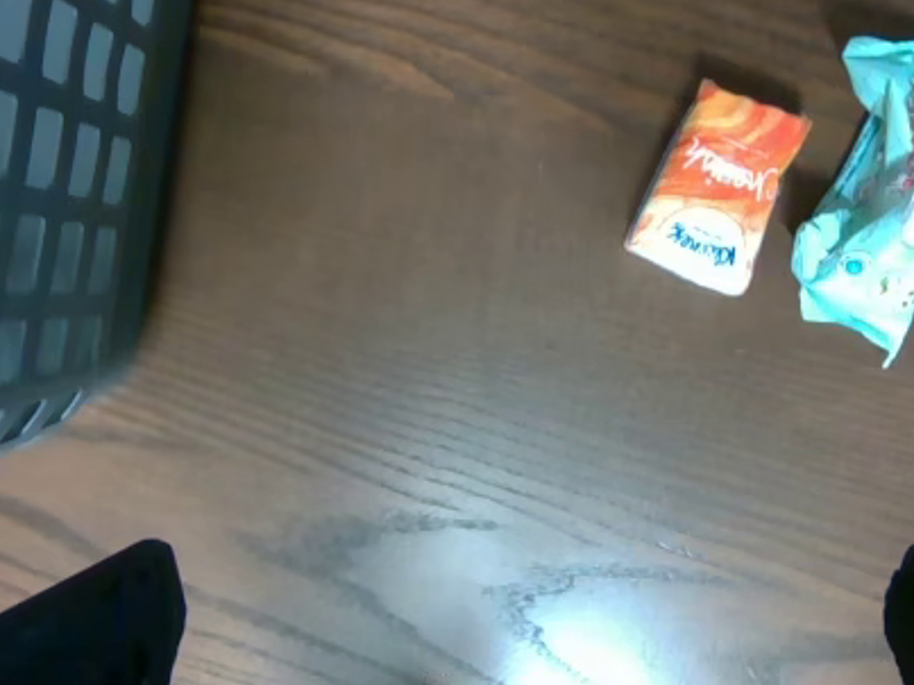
Input: Where would you grab the little orange packet located at (699, 227), its left or right side, to pull it in toward the middle of the image?
Output: Left.
Input: Someone directly in front of the camera, looking back at it, wants to face the little orange packet located at (699, 227). Should they turn right or left?
Output: Left.
